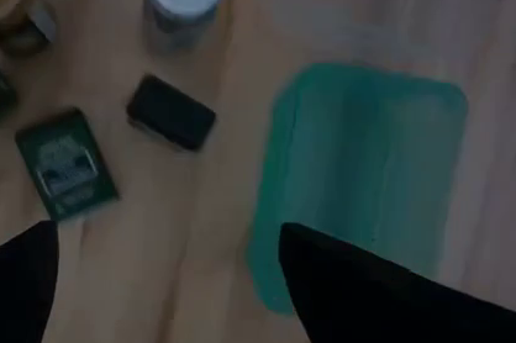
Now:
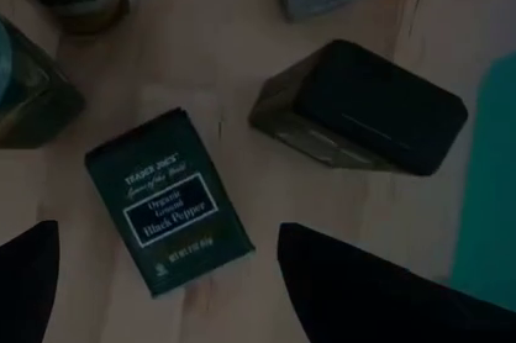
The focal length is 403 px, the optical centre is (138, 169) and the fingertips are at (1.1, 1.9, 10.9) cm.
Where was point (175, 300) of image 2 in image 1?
[76, 231]
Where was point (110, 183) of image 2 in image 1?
[30, 153]
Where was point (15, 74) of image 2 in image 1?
out of view
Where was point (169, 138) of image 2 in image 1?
[69, 128]
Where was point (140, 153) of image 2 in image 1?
[50, 136]
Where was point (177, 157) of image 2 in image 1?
[72, 140]
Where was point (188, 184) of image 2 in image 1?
[79, 158]
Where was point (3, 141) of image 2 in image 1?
out of view
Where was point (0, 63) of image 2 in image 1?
out of view
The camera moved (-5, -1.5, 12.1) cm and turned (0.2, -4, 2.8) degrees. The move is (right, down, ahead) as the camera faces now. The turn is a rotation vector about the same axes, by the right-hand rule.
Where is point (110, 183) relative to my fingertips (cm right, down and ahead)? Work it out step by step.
Match in image 1: (30, 153)
Lens distortion: small
With the camera's turn undone = (30, 153) rotated by (-0.2, 4, -2.8) degrees = (59, 159)
Parallax in x = 59 - 110 = -51 px
Pixels from centre = 59 - 138 = -79 px
Depth = (focal length * move right - pixels from centre * move ahead) / parallax = (403 * (-5) - (-79) * 12.1) / (-51) = (-2015 - (-955.9)) / (-51) = -1059.1 / (-51) = 20.8 cm
Right of the camera = (x - centre x) * depth / focal length = (110 - 138) * 20.8 / 403 = -1.4 cm
Down from the camera = (y - centre y) * depth / focal length = (183 - 169) * 20.8 / 403 = 0.7 cm
Offset = (right, down, depth) - fingertips = (-1.4, 0.7, 20.8) - (1.1, 1.9, 10.9) = (-2.5, -1.2, 9.9) cm
Would closing now pinch that exact spot? no
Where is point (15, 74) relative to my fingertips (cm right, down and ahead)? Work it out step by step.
Match in image 1: out of view, so can't triangulate
Estimated depth ≈ 13.3 cm
Right of the camera = (x - centre x) * depth / focal length = (15 - 138) * 13.3 / 403 = -4.1 cm
Down from the camera = (y - centre y) * depth / focal length = (74 - 169) * 13.3 / 403 = -3.1 cm
Offset = (right, down, depth) - fingertips = (-4.1, -3.1, 13.3) - (1.1, 1.9, 10.9) = (-5.2, -5.0, 2.4) cm
Would closing now pinch that exact spot? no
